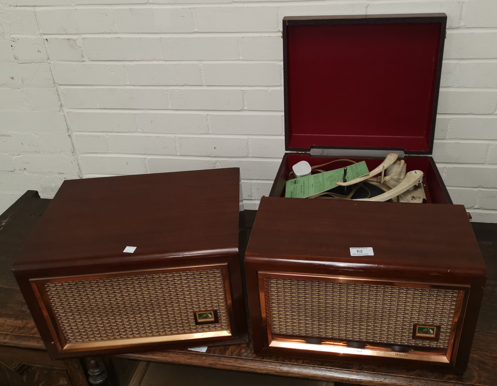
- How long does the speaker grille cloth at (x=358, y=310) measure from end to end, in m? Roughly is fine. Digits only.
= 0.36
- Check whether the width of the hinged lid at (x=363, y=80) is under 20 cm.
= no
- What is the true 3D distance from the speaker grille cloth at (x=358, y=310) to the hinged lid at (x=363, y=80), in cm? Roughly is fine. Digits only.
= 62
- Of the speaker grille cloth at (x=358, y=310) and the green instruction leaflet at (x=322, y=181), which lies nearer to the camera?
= speaker grille cloth
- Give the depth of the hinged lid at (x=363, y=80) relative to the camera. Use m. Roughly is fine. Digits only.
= 1.68
